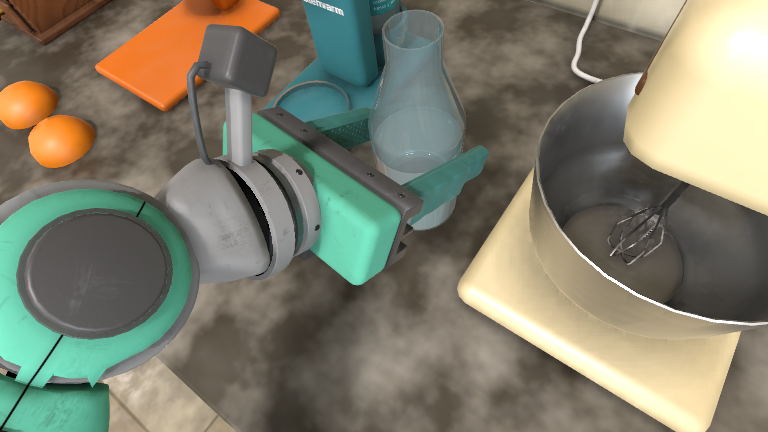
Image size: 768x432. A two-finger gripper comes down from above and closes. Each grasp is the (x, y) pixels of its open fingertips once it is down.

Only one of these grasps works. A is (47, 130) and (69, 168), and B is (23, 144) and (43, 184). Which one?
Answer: A

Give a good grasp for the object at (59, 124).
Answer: [[31, 168], [96, 119]]

